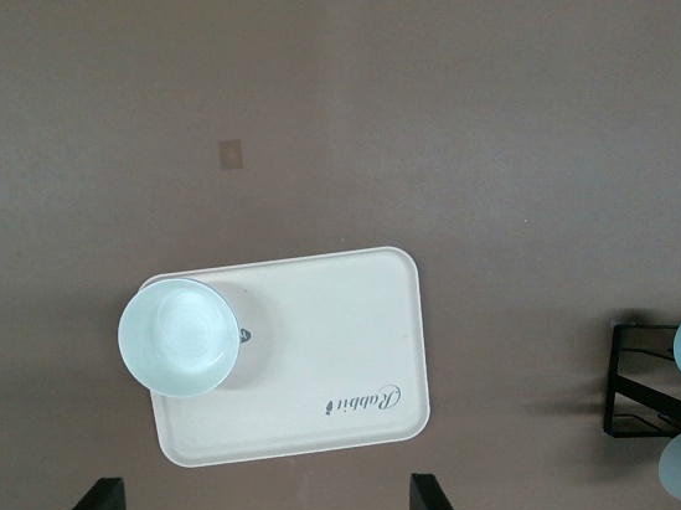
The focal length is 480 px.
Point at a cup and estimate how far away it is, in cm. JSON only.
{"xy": [179, 334], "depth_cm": 51.2}
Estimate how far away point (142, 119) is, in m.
0.50
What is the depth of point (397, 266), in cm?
52.0
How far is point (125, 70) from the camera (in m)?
0.49
